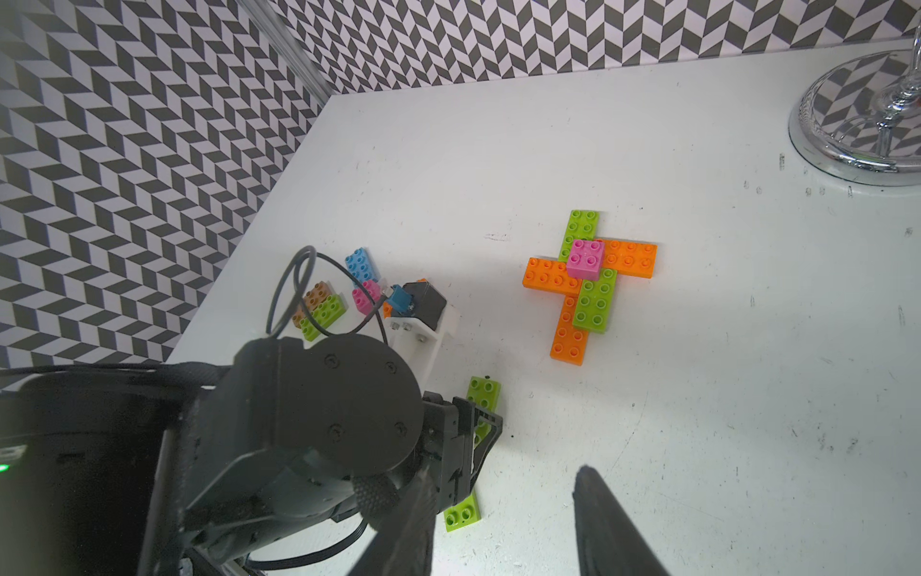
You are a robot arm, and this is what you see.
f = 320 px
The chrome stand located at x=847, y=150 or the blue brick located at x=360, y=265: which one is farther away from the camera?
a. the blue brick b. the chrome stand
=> a
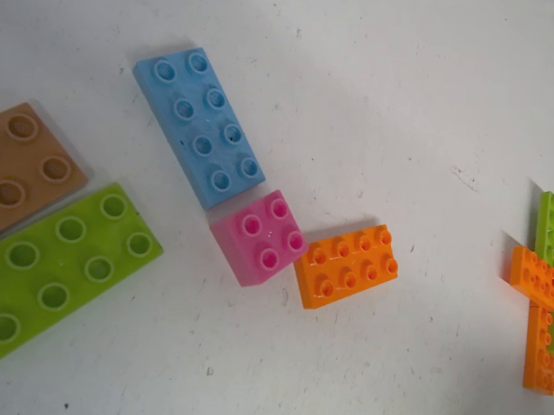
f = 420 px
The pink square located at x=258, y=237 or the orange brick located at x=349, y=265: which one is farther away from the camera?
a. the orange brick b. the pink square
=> a
